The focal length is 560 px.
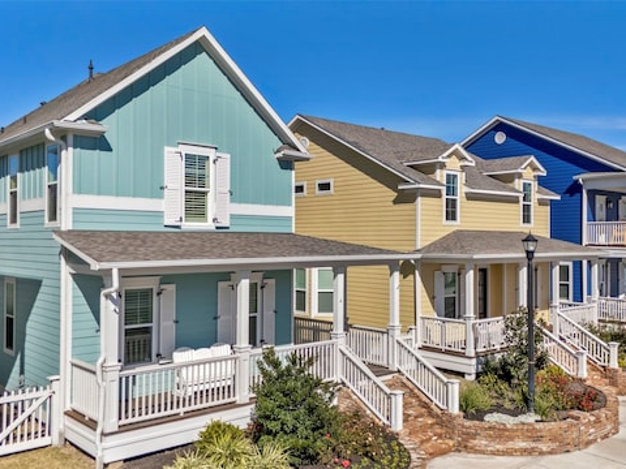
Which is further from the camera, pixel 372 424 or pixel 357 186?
pixel 357 186

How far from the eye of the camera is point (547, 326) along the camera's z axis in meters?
19.8

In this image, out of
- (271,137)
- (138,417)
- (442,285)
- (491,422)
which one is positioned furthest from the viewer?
(442,285)

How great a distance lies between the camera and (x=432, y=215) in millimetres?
18235

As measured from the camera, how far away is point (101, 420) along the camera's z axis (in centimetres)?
957

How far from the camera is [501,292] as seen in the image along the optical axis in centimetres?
2068

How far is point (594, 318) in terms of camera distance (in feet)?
66.8

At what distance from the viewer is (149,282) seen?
39.5 ft

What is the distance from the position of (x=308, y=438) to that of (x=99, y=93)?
8.10 m

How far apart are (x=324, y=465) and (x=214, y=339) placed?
474cm

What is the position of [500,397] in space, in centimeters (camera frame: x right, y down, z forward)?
(472, 413, 1392)

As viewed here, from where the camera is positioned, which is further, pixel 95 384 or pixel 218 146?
pixel 218 146

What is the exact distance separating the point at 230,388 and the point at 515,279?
13.2 m

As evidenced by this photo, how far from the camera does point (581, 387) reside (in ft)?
47.1

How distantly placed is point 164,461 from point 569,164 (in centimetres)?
2282

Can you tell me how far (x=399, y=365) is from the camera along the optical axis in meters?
14.5

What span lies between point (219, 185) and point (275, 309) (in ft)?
11.4

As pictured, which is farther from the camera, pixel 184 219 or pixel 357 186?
pixel 357 186

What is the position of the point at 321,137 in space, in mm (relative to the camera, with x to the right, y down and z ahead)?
(323, -3602, 20790)

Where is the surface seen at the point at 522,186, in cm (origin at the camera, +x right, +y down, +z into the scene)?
(829, -189, 2184)

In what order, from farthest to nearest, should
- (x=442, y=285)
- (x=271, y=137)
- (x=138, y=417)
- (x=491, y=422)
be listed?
(x=442, y=285), (x=271, y=137), (x=491, y=422), (x=138, y=417)

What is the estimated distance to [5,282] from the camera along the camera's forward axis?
48.0ft

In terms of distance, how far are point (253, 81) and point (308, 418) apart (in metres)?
8.43
